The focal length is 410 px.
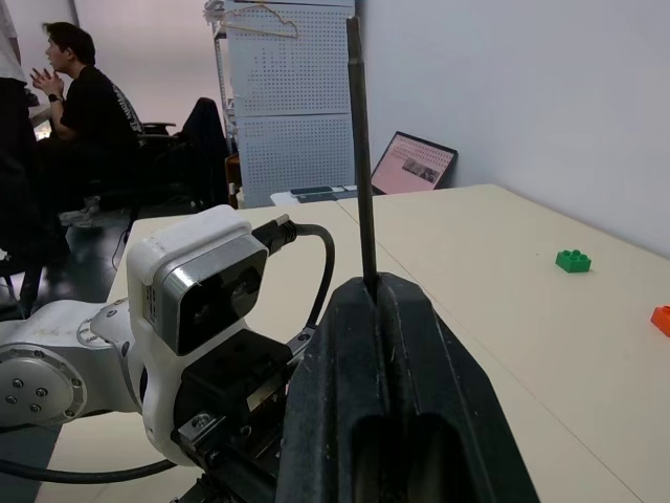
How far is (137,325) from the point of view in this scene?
15.6 centimetres

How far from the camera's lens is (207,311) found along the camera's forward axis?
14.8 cm

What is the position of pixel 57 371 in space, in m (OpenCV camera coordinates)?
(-0.141, 0.062, 0.211)

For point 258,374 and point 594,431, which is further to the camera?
point 594,431

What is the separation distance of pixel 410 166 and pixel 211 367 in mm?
993

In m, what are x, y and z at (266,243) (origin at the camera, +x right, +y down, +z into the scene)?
(-0.027, -0.003, 0.176)

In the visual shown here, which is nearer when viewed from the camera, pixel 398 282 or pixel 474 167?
pixel 398 282

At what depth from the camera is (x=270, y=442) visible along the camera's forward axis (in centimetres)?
16.3

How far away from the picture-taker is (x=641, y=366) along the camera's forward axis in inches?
15.20

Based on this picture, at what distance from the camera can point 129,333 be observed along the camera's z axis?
0.663 feet

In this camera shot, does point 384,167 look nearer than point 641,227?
No

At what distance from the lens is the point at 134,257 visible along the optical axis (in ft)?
0.462

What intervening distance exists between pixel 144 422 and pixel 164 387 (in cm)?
2.5

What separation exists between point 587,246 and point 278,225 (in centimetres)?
59.4

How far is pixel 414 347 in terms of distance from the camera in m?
0.067

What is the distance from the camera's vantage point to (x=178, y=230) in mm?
149

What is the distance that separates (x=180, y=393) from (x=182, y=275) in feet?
0.199
